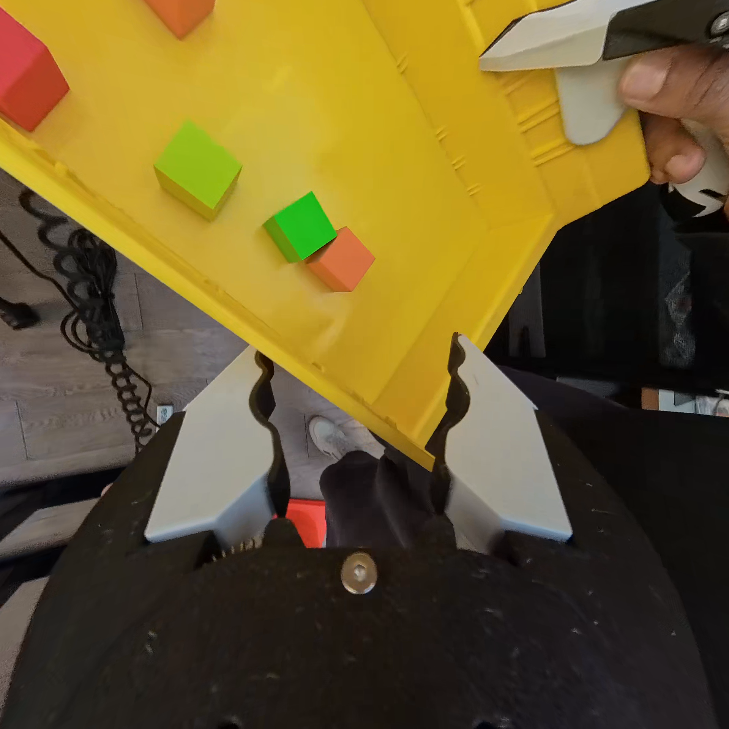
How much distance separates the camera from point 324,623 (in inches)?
1.76

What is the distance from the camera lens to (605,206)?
703 mm

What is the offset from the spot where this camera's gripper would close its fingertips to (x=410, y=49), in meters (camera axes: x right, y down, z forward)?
(0.028, -0.181, 0.037)

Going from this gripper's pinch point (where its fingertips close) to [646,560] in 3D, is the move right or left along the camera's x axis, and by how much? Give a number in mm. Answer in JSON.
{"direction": "right", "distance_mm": 51}

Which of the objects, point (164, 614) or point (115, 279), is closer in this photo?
point (164, 614)

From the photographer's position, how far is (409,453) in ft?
0.497

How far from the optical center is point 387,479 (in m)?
0.313

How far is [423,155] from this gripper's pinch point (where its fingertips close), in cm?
15.7

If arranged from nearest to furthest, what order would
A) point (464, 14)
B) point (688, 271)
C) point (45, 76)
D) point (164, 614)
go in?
point (164, 614), point (45, 76), point (464, 14), point (688, 271)

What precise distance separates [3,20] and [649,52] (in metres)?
0.253

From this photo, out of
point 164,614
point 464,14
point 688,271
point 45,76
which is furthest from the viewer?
point 688,271

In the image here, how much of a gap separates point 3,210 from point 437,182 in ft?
3.741

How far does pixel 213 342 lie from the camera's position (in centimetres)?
98.7

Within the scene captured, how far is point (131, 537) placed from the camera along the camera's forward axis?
0.191 ft

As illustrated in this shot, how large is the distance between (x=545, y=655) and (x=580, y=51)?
228mm

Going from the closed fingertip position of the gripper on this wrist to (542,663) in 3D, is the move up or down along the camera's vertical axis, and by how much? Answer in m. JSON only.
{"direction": "down", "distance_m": 0.055}

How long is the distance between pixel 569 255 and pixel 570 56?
2.132 feet

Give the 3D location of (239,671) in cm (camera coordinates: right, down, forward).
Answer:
(-1.6, 4.0, 4.0)

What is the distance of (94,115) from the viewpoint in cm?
13.3

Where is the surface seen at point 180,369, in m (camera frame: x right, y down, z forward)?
(-0.573, 0.016, 0.954)

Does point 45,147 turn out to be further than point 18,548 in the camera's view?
No

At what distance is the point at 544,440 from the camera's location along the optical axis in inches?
3.13

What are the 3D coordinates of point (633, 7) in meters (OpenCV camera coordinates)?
(0.112, -0.148, 0.127)

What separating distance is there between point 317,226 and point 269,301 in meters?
0.051

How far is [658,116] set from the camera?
16.9 cm

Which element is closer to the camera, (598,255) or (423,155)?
(423,155)
